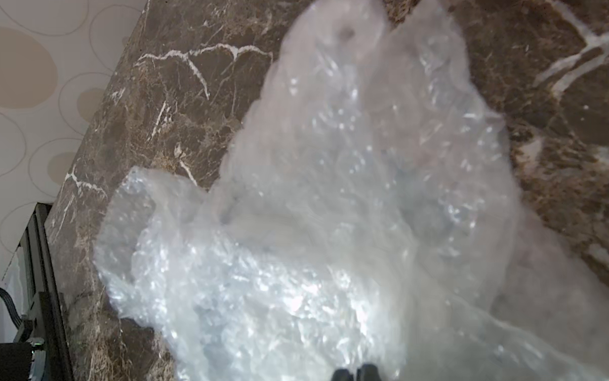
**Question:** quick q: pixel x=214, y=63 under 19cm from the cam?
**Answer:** no

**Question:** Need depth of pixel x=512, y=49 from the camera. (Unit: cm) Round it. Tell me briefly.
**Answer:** Pixel x=512, y=49 sits 14cm from the camera.

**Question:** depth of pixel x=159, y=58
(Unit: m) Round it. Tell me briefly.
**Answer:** Pixel x=159, y=58 lies at roughly 0.44m from the camera.

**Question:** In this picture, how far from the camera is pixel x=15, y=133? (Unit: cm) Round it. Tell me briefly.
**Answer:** Pixel x=15, y=133 is at a depth of 58cm.

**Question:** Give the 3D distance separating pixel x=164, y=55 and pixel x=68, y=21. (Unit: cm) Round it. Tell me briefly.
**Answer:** The segment joining pixel x=164, y=55 and pixel x=68, y=21 has a length of 24cm.

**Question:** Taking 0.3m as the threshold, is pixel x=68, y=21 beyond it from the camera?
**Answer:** yes

